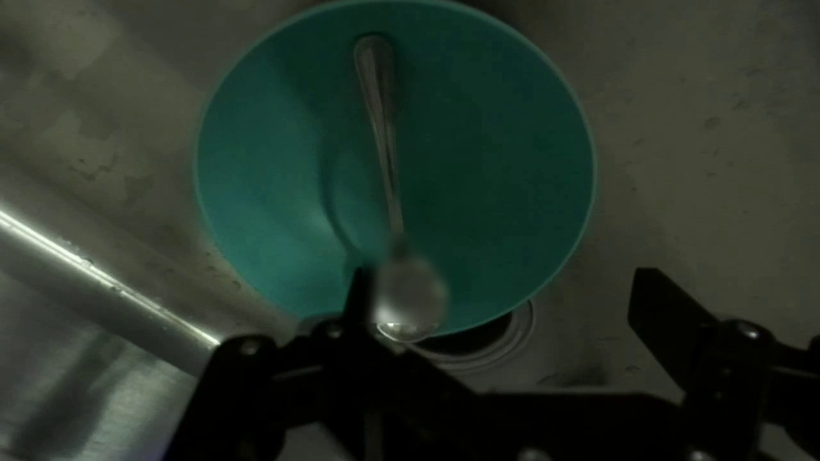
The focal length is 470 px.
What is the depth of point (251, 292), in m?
0.333
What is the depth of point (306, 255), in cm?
27.6
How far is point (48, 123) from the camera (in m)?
0.264
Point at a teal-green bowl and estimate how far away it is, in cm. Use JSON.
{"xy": [500, 160], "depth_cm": 23.9}
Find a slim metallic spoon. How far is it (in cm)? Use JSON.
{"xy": [384, 129], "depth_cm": 22.9}
